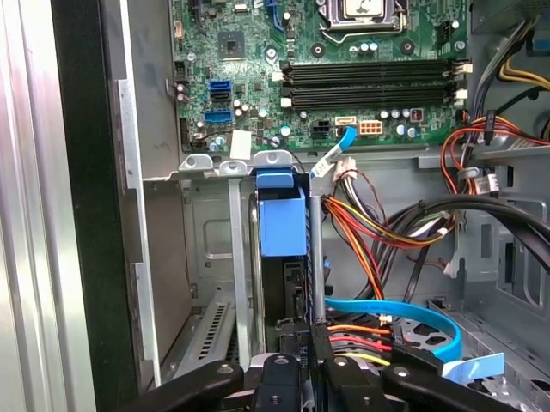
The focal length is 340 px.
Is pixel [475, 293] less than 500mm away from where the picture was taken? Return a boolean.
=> True
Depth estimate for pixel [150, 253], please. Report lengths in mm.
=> 215mm
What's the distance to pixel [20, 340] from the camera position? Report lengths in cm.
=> 33.0cm
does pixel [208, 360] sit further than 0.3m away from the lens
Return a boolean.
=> False
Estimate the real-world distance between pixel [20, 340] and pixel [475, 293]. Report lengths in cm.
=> 43.2cm
